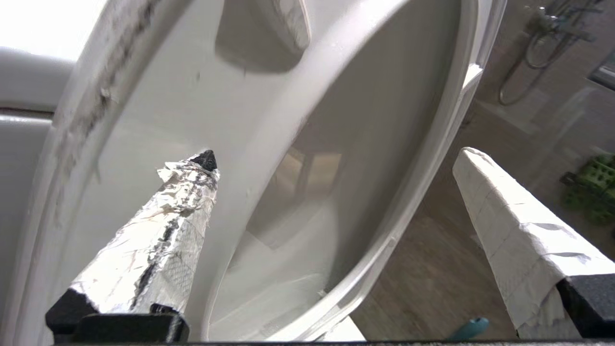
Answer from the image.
From where the camera stands, is the spot at pixel [7, 226] or the spot at pixel [13, 105] closer? Answer in a sentence.
The nearer to the camera, of the spot at pixel [7, 226] and the spot at pixel [13, 105], is the spot at pixel [13, 105].
What depth would a depth sensor at the camera report for the spot at pixel [55, 90]? Answer in a sentence.
From the viewpoint of this photo, the spot at pixel [55, 90] is 152 millimeters away.
I need to know if the spot at pixel [20, 115] is closer than 60 millimeters to the camera.
Nope.
what is distance of the spot at pixel [42, 128] to the camera
Answer in a sentence.
From where the picture was taken, the spot at pixel [42, 128] is about 155 millimeters away.
